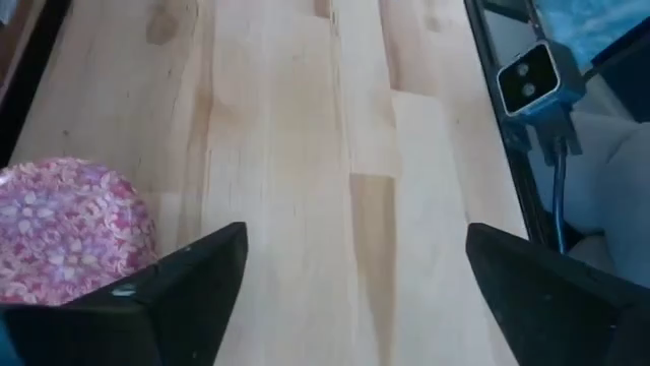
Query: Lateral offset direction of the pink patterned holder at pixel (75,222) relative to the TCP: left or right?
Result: Left
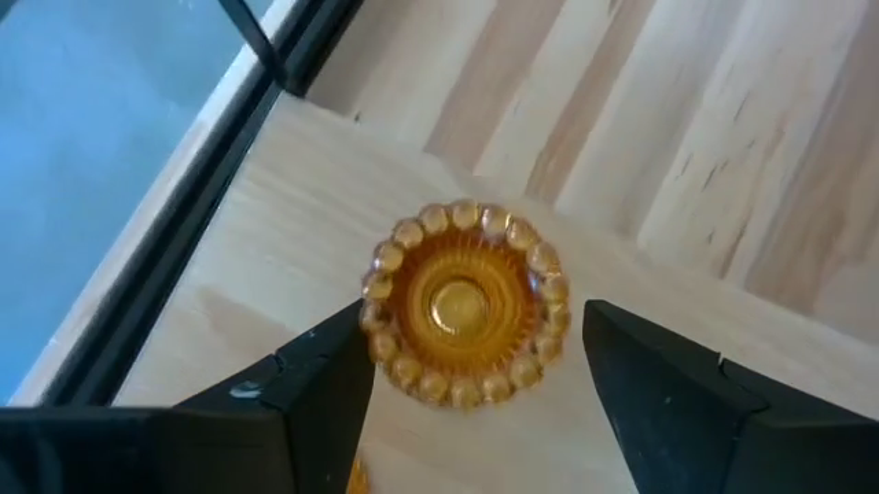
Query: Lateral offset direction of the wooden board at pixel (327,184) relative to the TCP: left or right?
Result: Left
